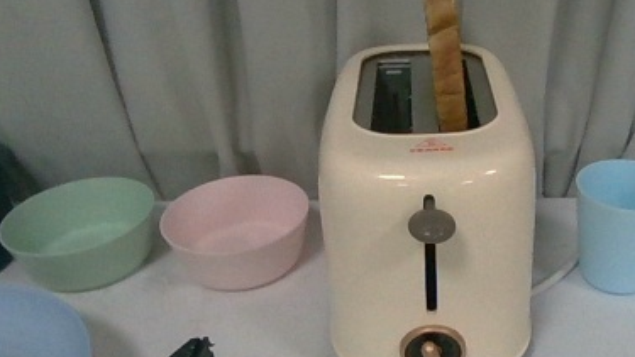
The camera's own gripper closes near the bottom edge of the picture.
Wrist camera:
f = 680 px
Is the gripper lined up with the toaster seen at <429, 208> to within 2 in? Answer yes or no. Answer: No
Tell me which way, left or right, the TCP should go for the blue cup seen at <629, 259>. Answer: Right.
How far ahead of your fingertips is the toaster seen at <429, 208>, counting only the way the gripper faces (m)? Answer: Around 0.221 m to go.
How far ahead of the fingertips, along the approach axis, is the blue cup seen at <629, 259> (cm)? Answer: Roughly 31.9 cm.
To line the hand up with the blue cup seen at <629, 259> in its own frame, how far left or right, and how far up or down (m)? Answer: It's 0.151 m right and 0.216 m down in the gripper's frame.
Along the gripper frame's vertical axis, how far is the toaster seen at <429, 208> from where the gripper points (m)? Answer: For the arm to point straight at the toaster seen at <429, 208>, its up/down shift in the gripper's own frame is 0.113 m down.
